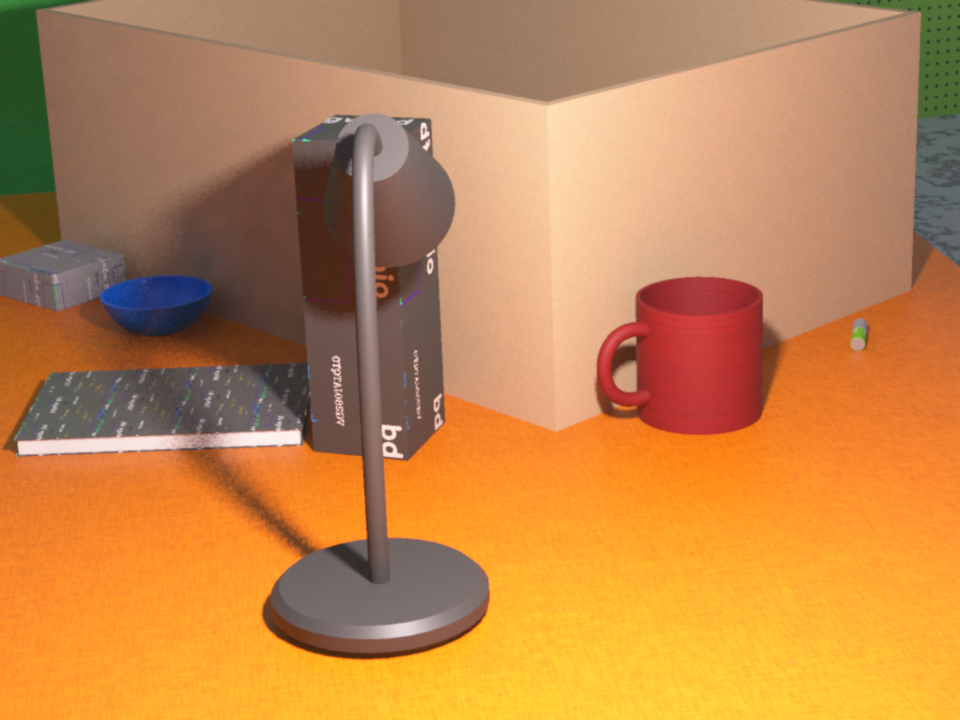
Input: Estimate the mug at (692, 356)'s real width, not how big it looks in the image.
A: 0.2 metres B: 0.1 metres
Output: B
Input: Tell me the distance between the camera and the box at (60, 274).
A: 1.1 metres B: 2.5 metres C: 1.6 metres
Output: C
